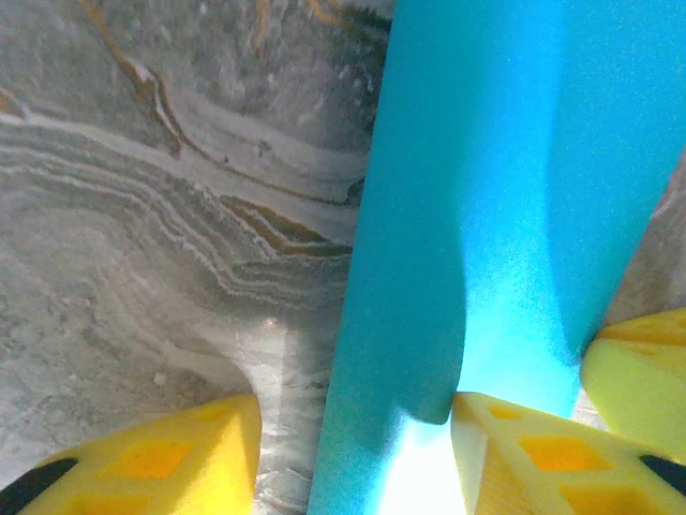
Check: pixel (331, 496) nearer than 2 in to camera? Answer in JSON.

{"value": false}

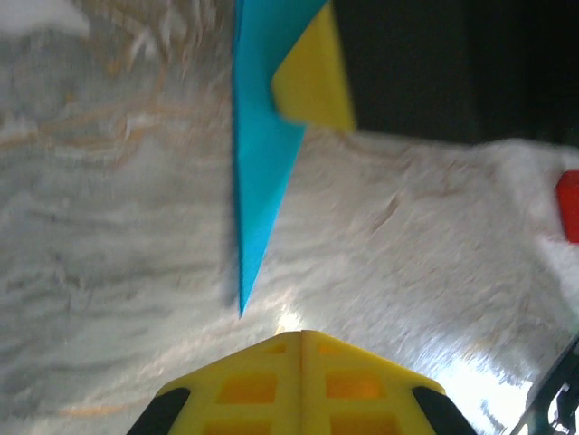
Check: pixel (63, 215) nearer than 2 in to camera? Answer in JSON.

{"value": false}

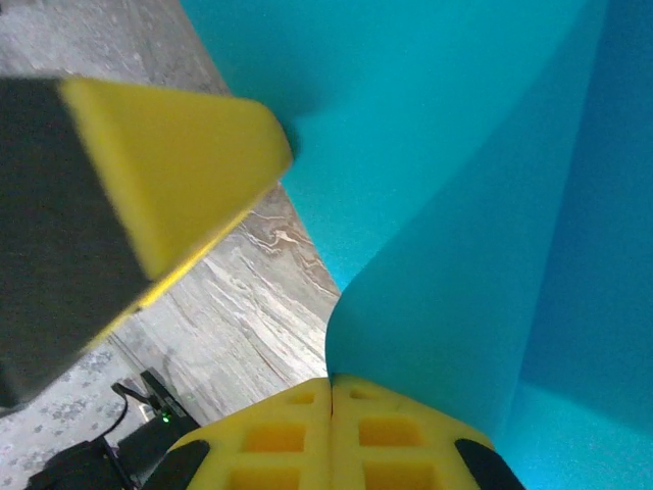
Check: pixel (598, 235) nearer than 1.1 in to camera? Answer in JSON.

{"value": false}

